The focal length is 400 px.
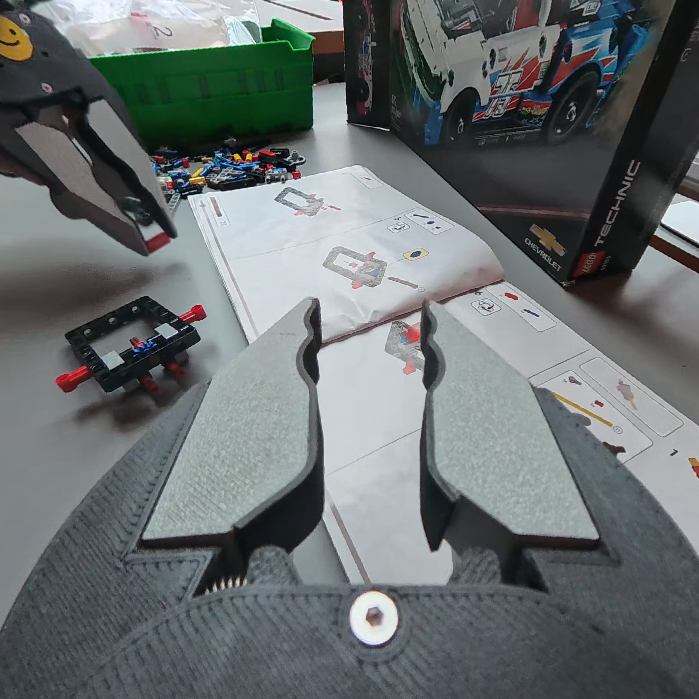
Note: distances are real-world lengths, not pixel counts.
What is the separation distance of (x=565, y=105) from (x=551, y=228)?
80 millimetres

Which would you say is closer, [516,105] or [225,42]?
[516,105]

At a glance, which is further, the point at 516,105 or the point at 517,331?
the point at 516,105

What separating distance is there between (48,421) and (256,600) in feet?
0.783

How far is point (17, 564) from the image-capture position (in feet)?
0.600

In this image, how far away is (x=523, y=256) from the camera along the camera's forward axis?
326mm

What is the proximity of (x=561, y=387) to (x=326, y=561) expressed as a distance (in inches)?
6.17

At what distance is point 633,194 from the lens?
24.5 centimetres

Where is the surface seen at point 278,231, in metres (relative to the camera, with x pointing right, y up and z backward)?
(-0.062, 0.108, -0.368)

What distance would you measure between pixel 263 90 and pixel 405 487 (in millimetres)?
527

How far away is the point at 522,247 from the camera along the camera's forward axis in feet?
1.082

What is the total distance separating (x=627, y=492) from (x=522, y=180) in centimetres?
30.7

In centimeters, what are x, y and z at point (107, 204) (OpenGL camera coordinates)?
(-16.8, 10.3, -29.3)

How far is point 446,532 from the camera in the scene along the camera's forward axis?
73mm

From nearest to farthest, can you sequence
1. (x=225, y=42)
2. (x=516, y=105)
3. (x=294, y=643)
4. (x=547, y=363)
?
(x=294, y=643) → (x=547, y=363) → (x=516, y=105) → (x=225, y=42)

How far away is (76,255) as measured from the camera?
359 millimetres

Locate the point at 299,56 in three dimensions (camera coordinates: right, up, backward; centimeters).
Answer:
(-5.9, 36.4, -49.6)

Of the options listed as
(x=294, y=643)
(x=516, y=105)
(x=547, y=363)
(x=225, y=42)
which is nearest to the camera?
(x=294, y=643)

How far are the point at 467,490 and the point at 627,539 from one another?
0.081 ft

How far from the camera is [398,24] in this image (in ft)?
1.476

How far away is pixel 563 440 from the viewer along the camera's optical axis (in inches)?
3.08

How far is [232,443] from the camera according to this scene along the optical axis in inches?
3.17
